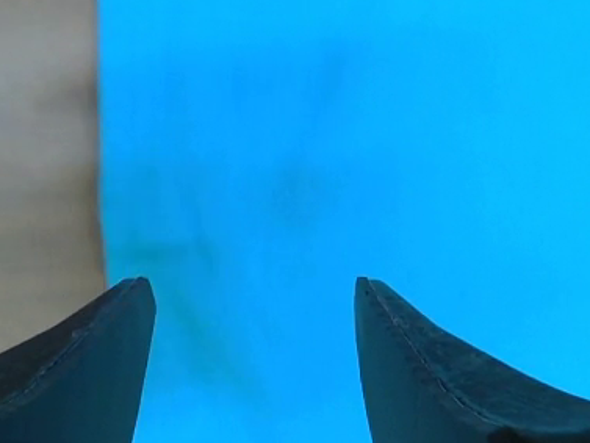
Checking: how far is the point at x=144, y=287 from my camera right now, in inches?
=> 5.7 in from the camera.
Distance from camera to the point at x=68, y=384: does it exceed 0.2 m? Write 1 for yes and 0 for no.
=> 0
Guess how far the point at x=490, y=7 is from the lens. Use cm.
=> Roughly 23.1 cm from the viewpoint.
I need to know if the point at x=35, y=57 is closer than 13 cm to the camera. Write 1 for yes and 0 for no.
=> 0
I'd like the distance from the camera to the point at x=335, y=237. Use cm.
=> Close to 23.3 cm.
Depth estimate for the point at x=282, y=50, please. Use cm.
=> Its depth is about 21.5 cm.
